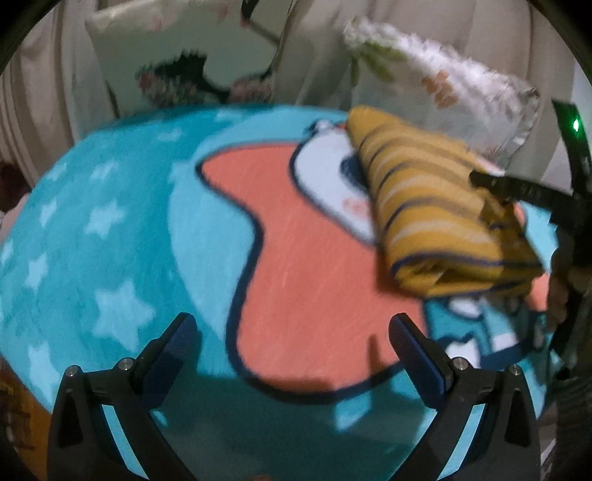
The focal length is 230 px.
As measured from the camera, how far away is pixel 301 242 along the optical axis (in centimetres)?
17.8

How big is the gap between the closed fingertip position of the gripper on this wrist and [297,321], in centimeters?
1.5

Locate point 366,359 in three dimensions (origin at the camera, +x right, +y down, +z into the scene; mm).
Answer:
(46, 70, 126)

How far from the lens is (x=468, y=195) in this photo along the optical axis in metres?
0.17

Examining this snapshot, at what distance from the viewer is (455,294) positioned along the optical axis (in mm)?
155

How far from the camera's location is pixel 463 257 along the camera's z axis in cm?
13.0

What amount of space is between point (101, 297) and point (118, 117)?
449mm

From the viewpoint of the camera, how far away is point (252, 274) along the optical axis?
159mm

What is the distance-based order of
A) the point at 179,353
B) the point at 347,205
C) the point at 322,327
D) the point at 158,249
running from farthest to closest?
the point at 347,205 > the point at 158,249 > the point at 322,327 > the point at 179,353

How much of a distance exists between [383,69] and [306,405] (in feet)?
1.52

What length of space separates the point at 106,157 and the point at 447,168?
18.25 inches

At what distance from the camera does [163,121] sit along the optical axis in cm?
32.1

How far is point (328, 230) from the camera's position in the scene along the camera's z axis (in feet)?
0.61

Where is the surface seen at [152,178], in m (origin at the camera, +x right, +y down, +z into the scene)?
(-0.163, -0.082, 0.221)

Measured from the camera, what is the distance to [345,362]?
125mm

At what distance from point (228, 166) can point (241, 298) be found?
158mm

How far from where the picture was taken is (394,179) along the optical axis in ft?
0.56

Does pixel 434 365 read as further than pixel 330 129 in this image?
No

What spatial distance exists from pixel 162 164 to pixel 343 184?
21.8cm

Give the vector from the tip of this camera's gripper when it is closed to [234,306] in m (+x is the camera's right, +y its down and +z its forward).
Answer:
(-0.038, 0.003, 0.013)

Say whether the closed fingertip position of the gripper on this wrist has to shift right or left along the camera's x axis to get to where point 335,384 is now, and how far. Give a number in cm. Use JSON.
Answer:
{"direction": "right", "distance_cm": 2.6}

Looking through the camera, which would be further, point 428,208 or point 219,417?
point 428,208

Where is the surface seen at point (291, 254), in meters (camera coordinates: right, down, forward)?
(-0.001, 0.004, 0.171)

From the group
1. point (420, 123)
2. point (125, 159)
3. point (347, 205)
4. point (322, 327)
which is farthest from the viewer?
point (420, 123)

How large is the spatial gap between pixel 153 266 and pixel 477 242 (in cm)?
25.9

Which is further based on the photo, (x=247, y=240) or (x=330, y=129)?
(x=330, y=129)

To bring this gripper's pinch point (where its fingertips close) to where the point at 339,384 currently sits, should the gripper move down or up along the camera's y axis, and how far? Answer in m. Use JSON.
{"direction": "down", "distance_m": 0.046}
